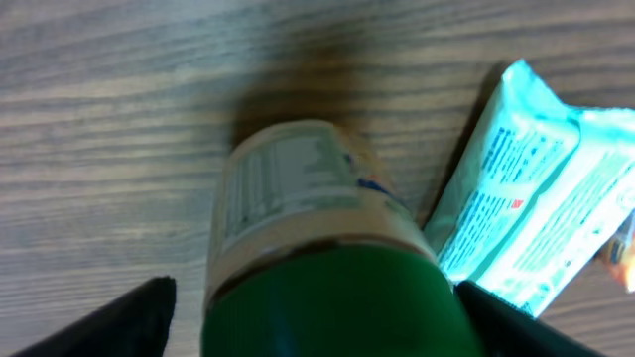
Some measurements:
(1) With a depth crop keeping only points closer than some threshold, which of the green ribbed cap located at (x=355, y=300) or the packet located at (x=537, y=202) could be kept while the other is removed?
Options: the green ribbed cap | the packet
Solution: the green ribbed cap
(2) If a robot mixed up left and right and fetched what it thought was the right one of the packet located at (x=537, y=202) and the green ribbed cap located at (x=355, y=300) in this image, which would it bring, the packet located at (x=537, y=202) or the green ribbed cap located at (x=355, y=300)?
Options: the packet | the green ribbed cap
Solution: the green ribbed cap
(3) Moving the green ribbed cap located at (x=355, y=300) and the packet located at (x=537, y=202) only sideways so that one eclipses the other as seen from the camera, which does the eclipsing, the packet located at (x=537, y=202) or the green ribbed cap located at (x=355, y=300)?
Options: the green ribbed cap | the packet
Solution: the green ribbed cap
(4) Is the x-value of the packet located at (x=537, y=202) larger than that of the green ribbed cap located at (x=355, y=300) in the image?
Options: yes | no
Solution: yes
